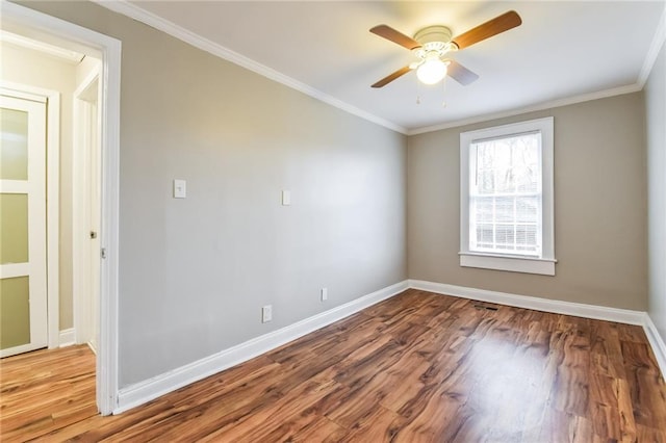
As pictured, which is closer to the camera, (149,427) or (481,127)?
(149,427)

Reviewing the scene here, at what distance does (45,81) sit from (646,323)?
601 cm

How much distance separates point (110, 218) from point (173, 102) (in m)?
0.87

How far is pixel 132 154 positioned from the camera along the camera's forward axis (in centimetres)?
190

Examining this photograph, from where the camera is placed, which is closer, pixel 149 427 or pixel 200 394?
pixel 149 427

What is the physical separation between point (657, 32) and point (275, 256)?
10.8 ft

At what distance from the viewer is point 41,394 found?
6.55 feet

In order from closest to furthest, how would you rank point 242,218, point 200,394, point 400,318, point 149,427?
point 149,427
point 200,394
point 242,218
point 400,318

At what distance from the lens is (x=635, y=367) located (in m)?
2.31

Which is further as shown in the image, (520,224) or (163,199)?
(520,224)

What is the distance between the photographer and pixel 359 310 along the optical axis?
12.2 ft

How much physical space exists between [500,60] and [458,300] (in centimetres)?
289

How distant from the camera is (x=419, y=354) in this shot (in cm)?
260

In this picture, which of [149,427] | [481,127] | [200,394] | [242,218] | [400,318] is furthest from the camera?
[481,127]

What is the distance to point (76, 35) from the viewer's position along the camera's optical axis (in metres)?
1.70

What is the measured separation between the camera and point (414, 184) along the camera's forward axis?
15.4ft

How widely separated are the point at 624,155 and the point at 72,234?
548cm

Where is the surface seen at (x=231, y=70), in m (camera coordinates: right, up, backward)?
(-0.80, 1.20, -2.42)

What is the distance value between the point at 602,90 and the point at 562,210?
4.30 feet

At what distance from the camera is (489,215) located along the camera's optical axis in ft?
13.4

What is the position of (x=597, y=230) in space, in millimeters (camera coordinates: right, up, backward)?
(2906, -97, -3350)

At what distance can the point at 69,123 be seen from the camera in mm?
2754

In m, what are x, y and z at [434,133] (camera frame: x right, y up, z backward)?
(1.50, 1.30, -4.50)
